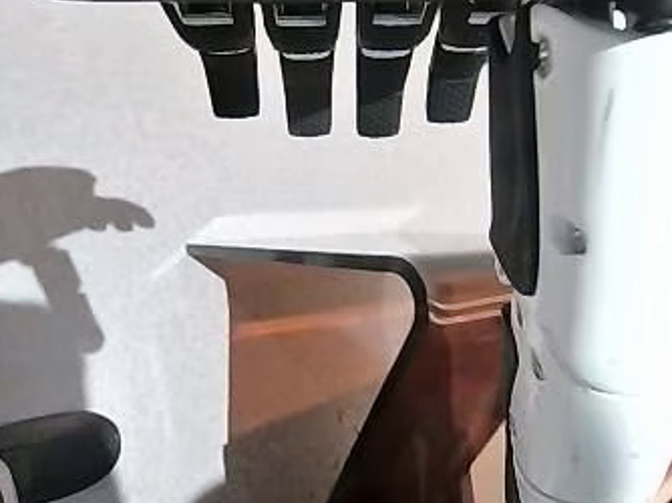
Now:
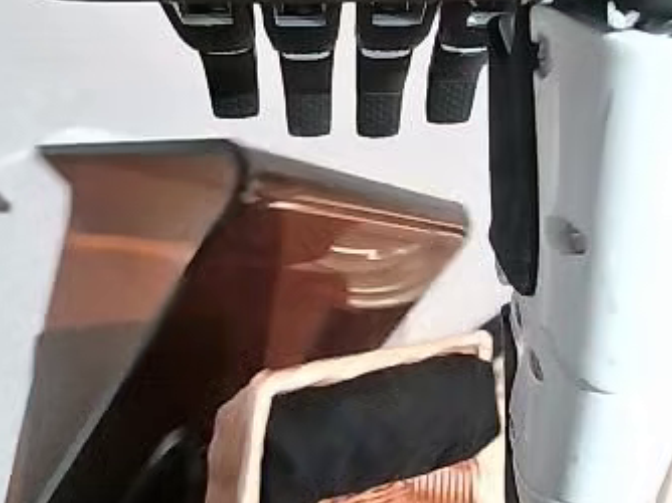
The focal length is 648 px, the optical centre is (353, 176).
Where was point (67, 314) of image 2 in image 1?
[251, 407]
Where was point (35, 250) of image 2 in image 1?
[208, 351]
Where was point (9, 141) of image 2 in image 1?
[161, 247]
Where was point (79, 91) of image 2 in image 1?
[216, 181]
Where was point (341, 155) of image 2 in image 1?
hidden
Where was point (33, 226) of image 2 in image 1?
[200, 328]
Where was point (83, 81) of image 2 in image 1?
[218, 170]
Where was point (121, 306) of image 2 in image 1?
[301, 386]
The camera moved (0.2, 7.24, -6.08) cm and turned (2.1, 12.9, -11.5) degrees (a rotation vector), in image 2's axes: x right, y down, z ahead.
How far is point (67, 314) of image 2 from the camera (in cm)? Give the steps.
In image 1: (251, 407)
Lens distortion: small
Corrected for the turn = (251, 407) rotated by (-2.1, -12.9, 11.5) degrees = (39, 409)
Disparity in y = 409 − 314 = 95 px
Pixels from centre = 409 − 176 = 233 px
Depth = (focal length × move down − pixels from centre × move ahead) ÷ disparity = (648 × 7.24 − 233 × (-6.08)) ÷ 95 = (4691.52 − (-1416.64)) ÷ 95 = 6108.16 ÷ 95 = 64.3 cm
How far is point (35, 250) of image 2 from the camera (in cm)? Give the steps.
In image 1: (208, 351)
Lens distortion: small
Corrected for the turn = (208, 351) rotated by (-2.1, -12.9, 11.5) degrees = (3, 342)
Disparity in y = 342 − 250 = 92 px
Pixels from centre = 342 − 176 = 166 px
Depth = (focal length × move down − pixels from centre × move ahead) ÷ disparity = (648 × 7.24 − 166 × (-6.08)) ÷ 92 = (4691.52 − (-1009.28)) ÷ 92 = 5700.8 ÷ 92 = 62.0 cm
